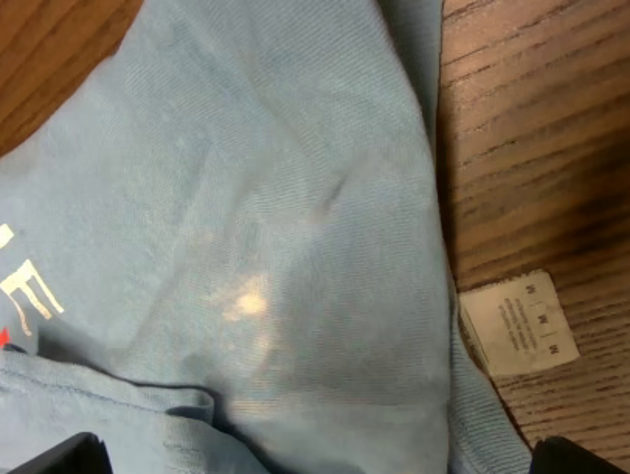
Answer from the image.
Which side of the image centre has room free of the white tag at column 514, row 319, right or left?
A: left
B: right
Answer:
A
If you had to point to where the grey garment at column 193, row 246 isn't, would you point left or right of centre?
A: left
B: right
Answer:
B
